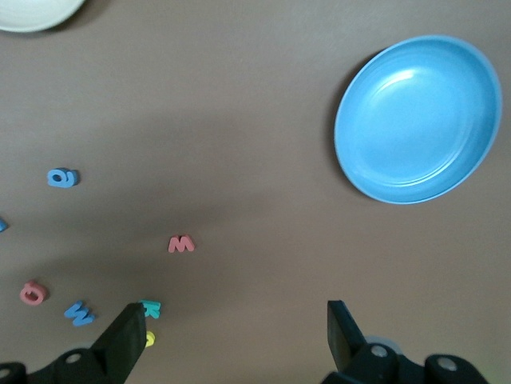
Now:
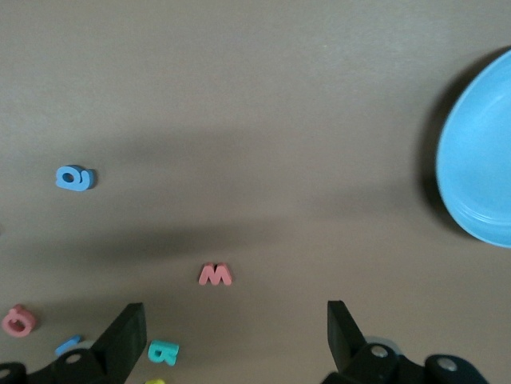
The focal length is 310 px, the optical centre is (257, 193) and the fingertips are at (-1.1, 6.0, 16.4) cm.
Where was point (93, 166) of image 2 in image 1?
[75, 167]
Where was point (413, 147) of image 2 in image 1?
[320, 132]
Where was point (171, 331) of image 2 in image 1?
[152, 291]
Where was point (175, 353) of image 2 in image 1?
[157, 308]
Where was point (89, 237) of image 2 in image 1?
[78, 223]
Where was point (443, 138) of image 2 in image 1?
[336, 124]
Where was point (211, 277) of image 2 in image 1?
[177, 245]
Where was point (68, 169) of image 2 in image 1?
[56, 171]
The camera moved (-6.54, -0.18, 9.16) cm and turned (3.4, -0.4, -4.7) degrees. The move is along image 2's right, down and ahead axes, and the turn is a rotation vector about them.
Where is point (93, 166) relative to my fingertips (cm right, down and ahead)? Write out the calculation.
In image 1: (75, 167)
Lens distortion: small, but the shift is too small to rely on once the turn is undone
Depth by eye: about 30.9 cm
Right of the camera: about -16.5 cm
Down from the camera: about -2.7 cm
Offset = (right, down, depth) - fingertips = (-16.5, -2.7, 30.9) - (-1.1, 6.0, 16.4) = (-15.4, -8.7, 14.5) cm
Between the fingers? no
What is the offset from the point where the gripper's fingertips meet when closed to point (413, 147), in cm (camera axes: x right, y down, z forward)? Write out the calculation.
In image 1: (320, 132)
Lens distortion: small
Without the rotation = (320, 132) rotated by (-3.4, 0.4, 4.7) degrees = (326, 156)
Disparity in x = 326 - 413 = -87 px
Pixels from centre = 326 - 257 = 69 px
Depth = (focal length * move right - pixels from centre * move ahead) / disparity = (310 * (-6.54) - 69 * 9.16) / (-87) = (-2027.4 - 632.04) / (-87) = -2659.44 / (-87) = 30.6 cm
Right of the camera: about 15.6 cm
Down from the camera: about -4.5 cm
Offset = (right, down, depth) - fingertips = (15.6, -4.5, 30.6) - (-1.1, 6.0, 16.4) = (16.7, -10.5, 14.2) cm
Between the fingers? no
